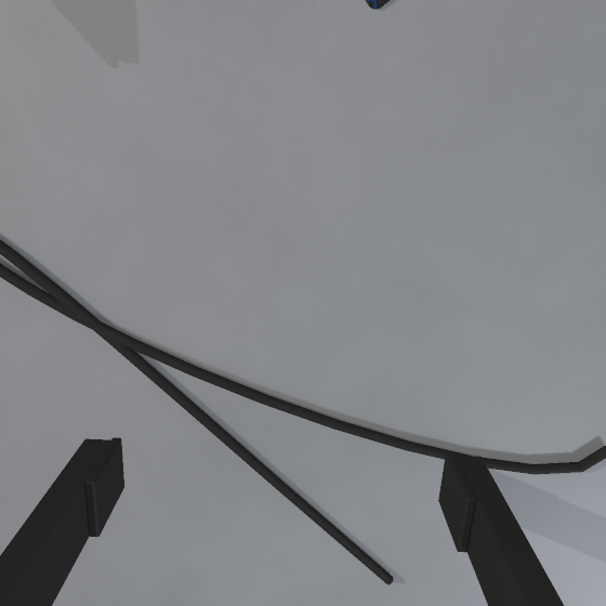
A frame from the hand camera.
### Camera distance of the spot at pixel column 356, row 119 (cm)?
The camera is 17.6 cm from the spot at pixel column 356, row 119.

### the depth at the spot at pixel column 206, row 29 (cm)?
It's 16.7 cm away.

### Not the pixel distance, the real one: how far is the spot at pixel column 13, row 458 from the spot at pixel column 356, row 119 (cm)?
Estimated: 18.9 cm.

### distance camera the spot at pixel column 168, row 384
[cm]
It's 20.0 cm away.

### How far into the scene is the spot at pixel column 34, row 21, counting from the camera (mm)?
It's roughly 165 mm from the lens.

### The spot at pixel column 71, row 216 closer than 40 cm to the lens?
yes

